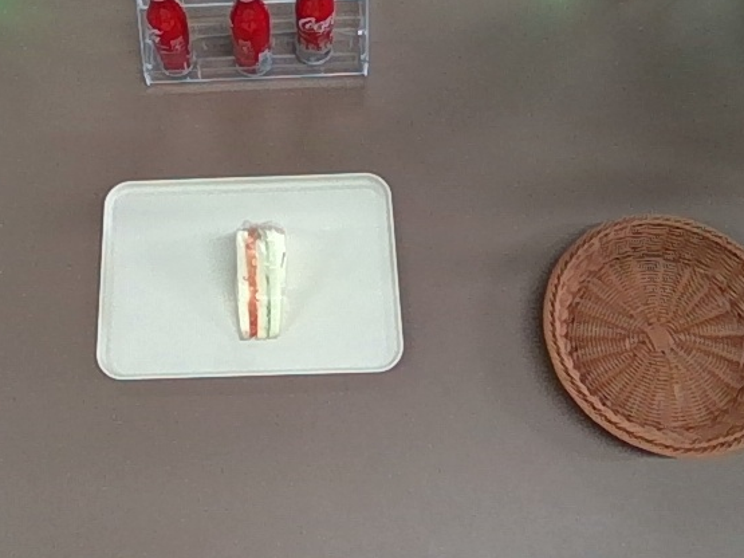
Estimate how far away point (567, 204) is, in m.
1.140
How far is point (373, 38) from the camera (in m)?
1.234
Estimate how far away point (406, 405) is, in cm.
105.1
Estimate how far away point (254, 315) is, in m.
1.078
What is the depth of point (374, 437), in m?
1.039
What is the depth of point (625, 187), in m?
1.143
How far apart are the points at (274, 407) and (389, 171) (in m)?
0.342
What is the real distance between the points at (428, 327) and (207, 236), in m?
0.301
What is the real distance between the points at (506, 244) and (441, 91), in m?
0.233
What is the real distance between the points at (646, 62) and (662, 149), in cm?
13.3
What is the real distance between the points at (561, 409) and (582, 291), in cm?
14.5
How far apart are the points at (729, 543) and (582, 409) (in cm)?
20.6
